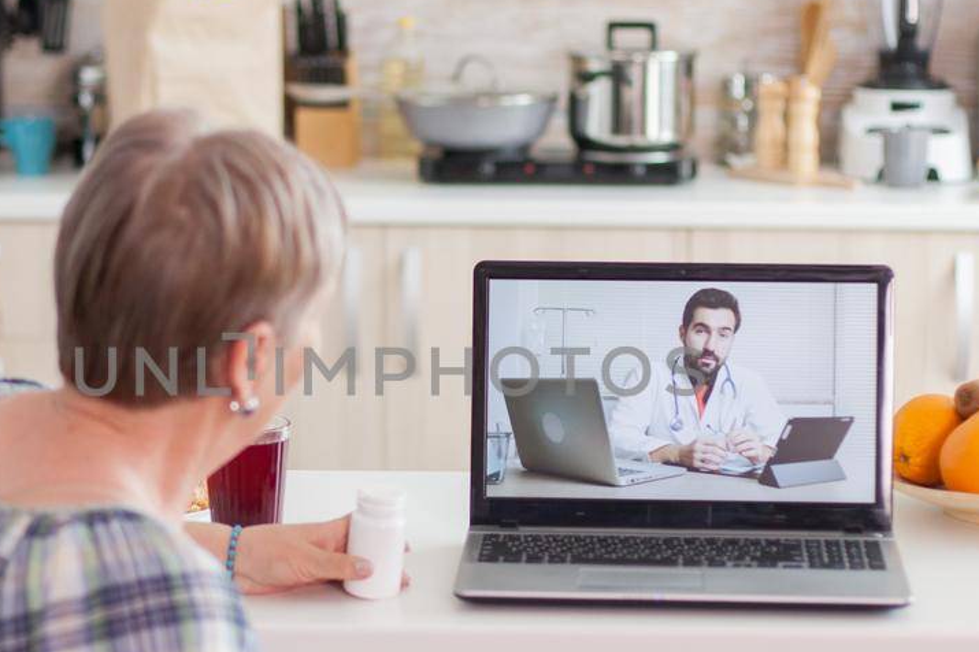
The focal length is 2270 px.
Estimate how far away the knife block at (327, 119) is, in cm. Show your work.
Endpoints: (328, 53), (332, 171)
Real size: about 21.1 cm
Size in pixels = sqrt((332 - 328)^2 + (171 - 53)^2) = 118 px
Distance = focal length * real size / size in pixels = 2270 * 21.1 / 118 = 405.9 cm
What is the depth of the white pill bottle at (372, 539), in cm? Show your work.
Endpoints: (379, 491), (374, 600)
Real size: about 9.2 cm
Size in pixels = sqrt((379 - 374)^2 + (600 - 491)^2) = 109 px
Distance = focal length * real size / size in pixels = 2270 * 9.2 / 109 = 191.6 cm
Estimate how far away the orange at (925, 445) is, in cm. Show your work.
Endpoints: (927, 393), (928, 487)
Real size: about 9.0 cm
Size in pixels = sqrt((928 - 927)^2 + (487 - 393)^2) = 94 px
Distance = focal length * real size / size in pixels = 2270 * 9.0 / 94 = 217.3 cm
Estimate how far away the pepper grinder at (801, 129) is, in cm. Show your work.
Endpoints: (804, 76), (801, 182)
Real size: about 18.4 cm
Size in pixels = sqrt((804 - 801)^2 + (182 - 76)^2) = 106 px
Distance = focal length * real size / size in pixels = 2270 * 18.4 / 106 = 394.0 cm
